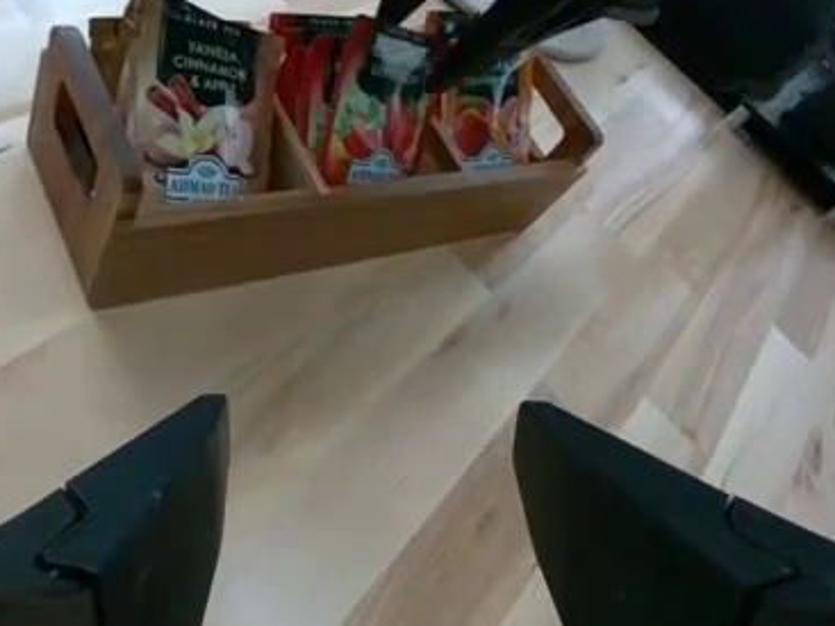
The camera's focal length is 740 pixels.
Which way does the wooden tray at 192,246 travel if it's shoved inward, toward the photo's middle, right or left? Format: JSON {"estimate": "right"}
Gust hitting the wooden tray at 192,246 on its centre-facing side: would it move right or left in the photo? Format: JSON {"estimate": "left"}
